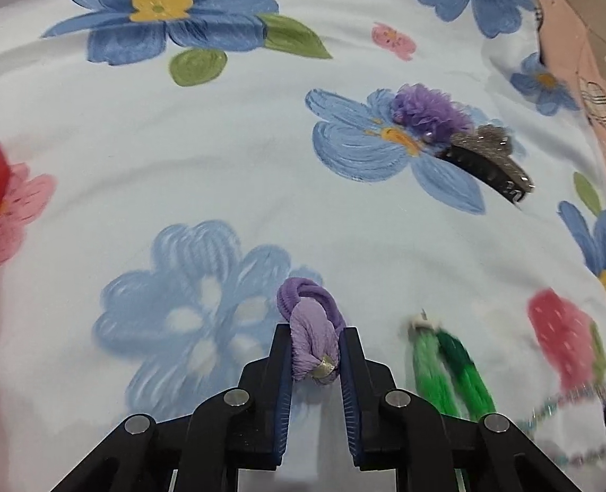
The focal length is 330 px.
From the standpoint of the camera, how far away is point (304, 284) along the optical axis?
146mm

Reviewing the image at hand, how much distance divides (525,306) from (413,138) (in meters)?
0.171

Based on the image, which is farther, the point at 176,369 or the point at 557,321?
the point at 557,321

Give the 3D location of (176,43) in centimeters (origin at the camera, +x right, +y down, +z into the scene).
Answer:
(-12.3, -19.6, 25.5)

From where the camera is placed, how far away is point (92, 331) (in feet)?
0.407

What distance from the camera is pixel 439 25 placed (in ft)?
1.361

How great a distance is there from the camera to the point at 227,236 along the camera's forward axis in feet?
0.546

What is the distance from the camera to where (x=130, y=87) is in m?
0.211

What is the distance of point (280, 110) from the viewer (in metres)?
0.237

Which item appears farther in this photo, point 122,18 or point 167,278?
point 122,18

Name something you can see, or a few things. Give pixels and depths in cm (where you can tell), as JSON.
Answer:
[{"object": "green woven bracelet", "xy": [452, 371]}, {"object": "purple bow hair tie", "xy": [312, 328]}, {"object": "purple scrunchie", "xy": [429, 108], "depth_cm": 26.2}]

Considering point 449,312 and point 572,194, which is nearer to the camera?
point 449,312

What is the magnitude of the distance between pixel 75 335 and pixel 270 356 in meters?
0.097

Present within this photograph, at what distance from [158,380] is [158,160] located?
0.127 metres

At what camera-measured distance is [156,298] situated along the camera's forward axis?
14.1 centimetres

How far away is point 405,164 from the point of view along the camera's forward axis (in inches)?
8.84

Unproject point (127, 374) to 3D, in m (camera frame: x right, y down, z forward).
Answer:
(-0.077, 0.055, 0.120)

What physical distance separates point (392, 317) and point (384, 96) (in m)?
0.238
